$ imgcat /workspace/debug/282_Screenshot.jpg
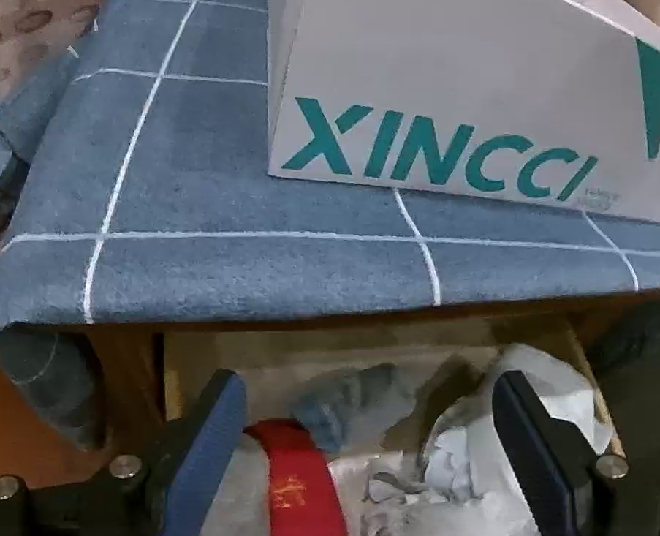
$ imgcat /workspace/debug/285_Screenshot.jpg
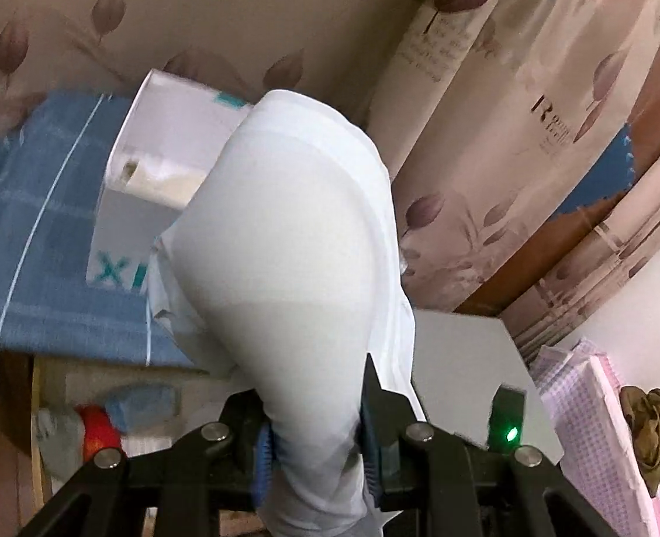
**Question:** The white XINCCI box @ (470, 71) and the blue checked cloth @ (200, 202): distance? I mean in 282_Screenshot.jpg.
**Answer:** 0.122 m

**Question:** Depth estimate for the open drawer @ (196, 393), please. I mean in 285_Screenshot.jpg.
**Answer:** 0.484 m

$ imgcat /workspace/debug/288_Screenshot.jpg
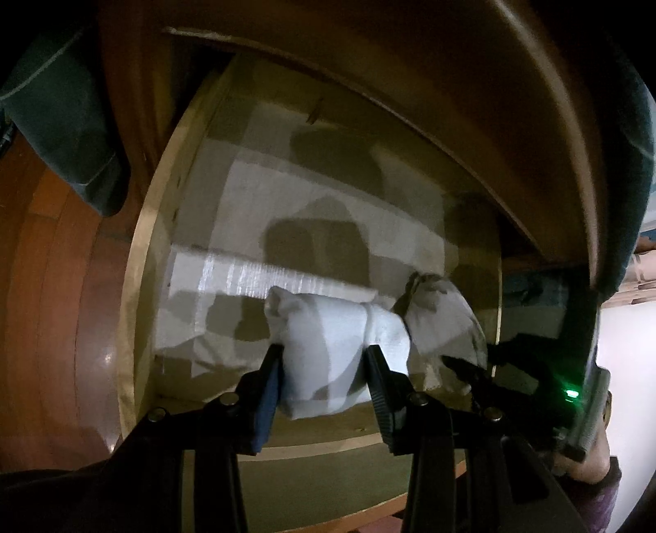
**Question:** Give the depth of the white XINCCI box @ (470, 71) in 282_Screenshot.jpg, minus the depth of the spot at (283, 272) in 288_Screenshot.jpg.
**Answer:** -0.036 m

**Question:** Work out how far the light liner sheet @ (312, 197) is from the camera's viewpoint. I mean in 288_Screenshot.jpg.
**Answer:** 0.213 m

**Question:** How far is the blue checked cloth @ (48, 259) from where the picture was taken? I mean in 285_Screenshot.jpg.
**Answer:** 0.243 m

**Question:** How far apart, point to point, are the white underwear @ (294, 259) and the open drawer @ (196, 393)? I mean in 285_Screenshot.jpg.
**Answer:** 0.467 m

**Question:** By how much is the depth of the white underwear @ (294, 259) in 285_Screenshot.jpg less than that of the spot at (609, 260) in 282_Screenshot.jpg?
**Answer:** 0.107 m

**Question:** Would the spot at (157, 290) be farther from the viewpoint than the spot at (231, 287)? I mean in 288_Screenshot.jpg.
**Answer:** no

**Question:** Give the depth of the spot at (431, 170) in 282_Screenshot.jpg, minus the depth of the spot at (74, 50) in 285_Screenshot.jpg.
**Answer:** -0.155 m

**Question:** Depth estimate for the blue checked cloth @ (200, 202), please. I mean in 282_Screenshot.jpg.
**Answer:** 0.177 m

